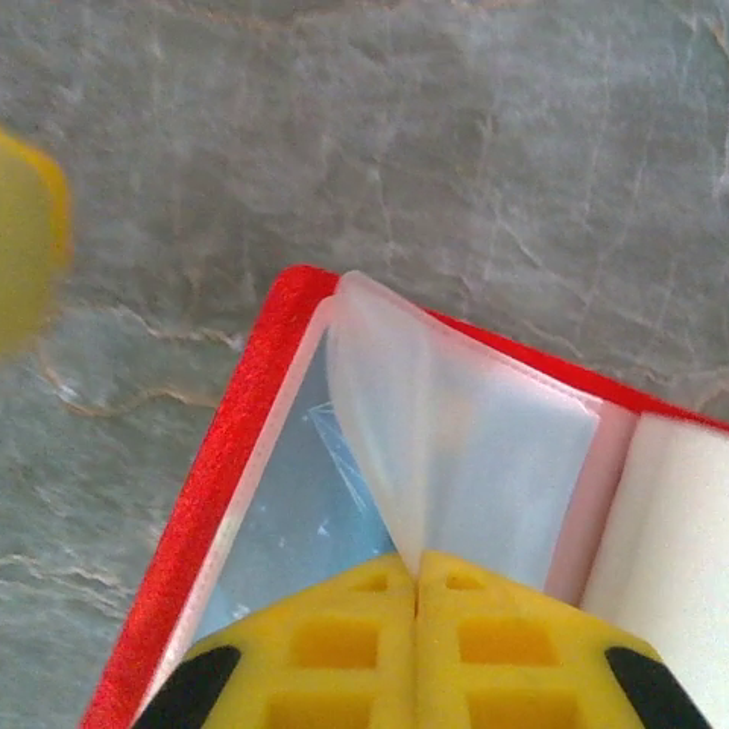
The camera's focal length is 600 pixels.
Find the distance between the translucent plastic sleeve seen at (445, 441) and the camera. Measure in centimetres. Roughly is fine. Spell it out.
Twelve centimetres
